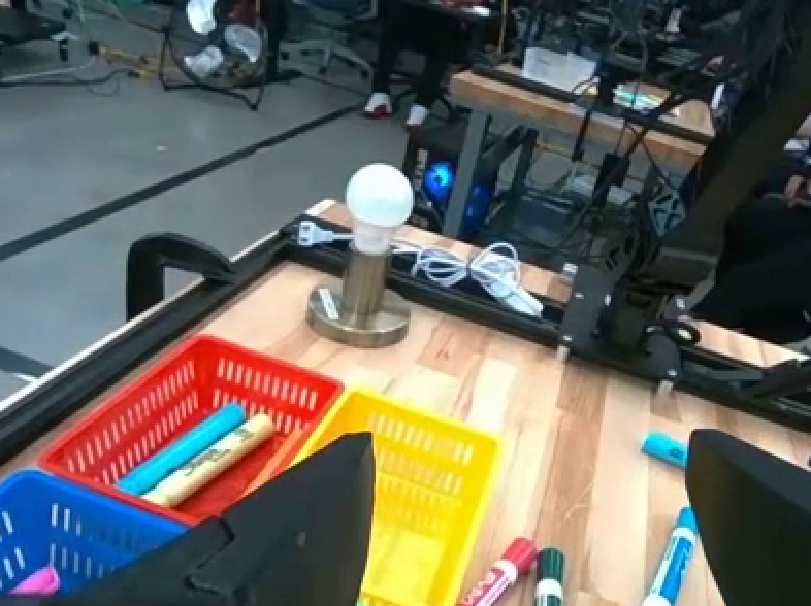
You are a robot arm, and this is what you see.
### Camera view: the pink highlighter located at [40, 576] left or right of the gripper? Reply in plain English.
To bring the tool in line with the pink highlighter located at [40, 576], nudge it left.

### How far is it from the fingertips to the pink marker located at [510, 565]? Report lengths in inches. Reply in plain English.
Straight-line range from the fingertips to the pink marker located at [510, 565]: 13 in.

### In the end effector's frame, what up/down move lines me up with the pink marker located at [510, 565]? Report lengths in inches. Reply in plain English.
For the arm to point straight at the pink marker located at [510, 565], its up/down shift in the gripper frame is 8 in down.

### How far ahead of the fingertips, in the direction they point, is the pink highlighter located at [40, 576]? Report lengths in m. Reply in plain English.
The forward offset of the pink highlighter located at [40, 576] from the gripper's fingertips along the gripper's pointing direction is 0.18 m.

